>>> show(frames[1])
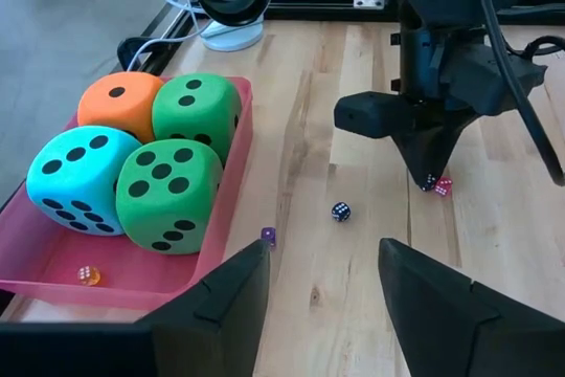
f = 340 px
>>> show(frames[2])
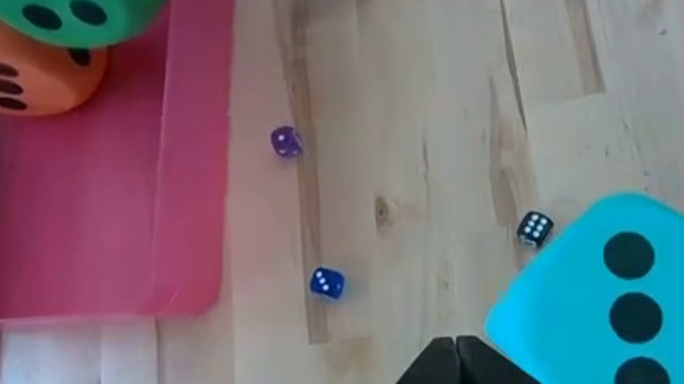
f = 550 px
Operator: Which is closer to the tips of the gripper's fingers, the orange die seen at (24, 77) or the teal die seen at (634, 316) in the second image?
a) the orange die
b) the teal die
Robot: b
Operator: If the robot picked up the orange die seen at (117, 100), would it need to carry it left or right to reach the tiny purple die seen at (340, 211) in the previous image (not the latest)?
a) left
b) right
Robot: b
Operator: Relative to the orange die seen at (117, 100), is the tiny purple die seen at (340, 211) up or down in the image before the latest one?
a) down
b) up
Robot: a
